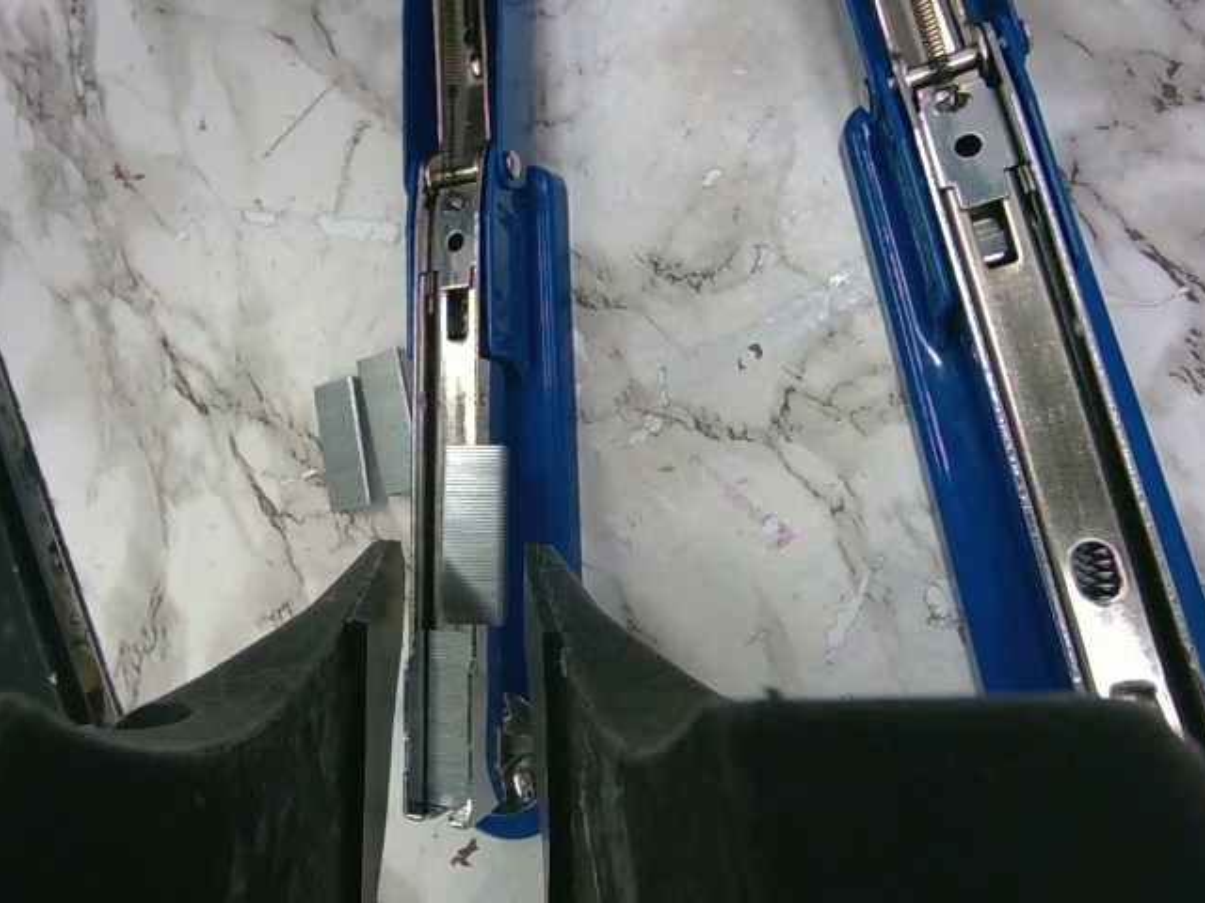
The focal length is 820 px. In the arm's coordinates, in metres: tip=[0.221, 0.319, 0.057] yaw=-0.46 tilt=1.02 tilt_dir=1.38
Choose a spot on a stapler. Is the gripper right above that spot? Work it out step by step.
Stapler: pixel (545, 322)
Where the gripper would land: (496, 557)
Offset right in the picture ≈ 0.004 m
Offset up in the picture ≈ 0.051 m
Picture right, in the arm's axes = (cos(yaw), sin(yaw)) = (cos(-0.46), sin(-0.46)) = (0.896, -0.444)
Picture up, in the arm's axes = (-sin(yaw), cos(yaw)) = (0.444, 0.896)
Move = offset right * picture right + offset up * picture up = 0.004 * (0.896, -0.444) + 0.051 * (0.444, 0.896) = (0.026, 0.044) m
Target = tip + move = (0.221, 0.319) + (0.026, 0.044) = (0.247, 0.363) m
Length of the move = sqrt(0.026^2 + 0.044^2) = 0.051 m
Lined up (within 0.02 m)? 0.051 >= 0.02, so no
